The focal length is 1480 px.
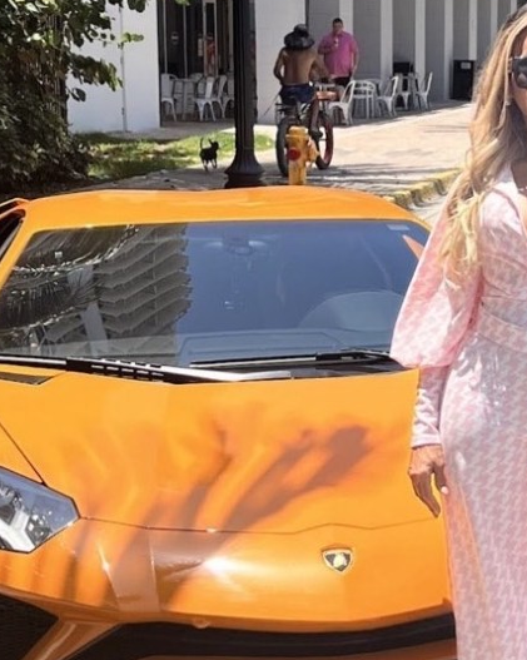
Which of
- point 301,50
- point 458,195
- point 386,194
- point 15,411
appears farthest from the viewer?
point 301,50

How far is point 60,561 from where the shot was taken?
334cm

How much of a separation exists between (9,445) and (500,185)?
147 centimetres

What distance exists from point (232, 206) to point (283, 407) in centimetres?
130

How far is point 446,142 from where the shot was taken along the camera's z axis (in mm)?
24770

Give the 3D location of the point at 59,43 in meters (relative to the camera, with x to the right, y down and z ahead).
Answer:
(-2.35, -3.29, 17.18)

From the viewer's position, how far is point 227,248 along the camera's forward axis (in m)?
4.83

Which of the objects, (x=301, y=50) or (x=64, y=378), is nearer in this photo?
(x=64, y=378)

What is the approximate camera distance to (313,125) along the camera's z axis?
61.9ft

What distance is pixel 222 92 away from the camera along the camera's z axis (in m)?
30.2

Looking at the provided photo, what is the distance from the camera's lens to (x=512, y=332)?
9.94 feet

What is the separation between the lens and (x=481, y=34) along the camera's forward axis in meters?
51.5

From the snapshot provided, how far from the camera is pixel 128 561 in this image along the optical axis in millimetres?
3327

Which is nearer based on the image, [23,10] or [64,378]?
[64,378]

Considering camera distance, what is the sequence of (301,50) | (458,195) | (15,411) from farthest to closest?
(301,50) → (15,411) → (458,195)

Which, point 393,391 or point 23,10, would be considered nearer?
point 393,391

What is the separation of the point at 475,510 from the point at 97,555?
87cm

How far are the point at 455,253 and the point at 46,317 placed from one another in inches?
74.6

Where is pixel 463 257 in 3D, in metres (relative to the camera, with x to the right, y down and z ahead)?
(0.41, -0.15, 3.05)

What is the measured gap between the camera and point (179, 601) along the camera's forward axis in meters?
3.24

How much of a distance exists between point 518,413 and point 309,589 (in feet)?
2.10

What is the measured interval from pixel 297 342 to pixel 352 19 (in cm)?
3124

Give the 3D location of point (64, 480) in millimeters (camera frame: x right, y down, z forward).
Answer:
(-485, 366, 3603)
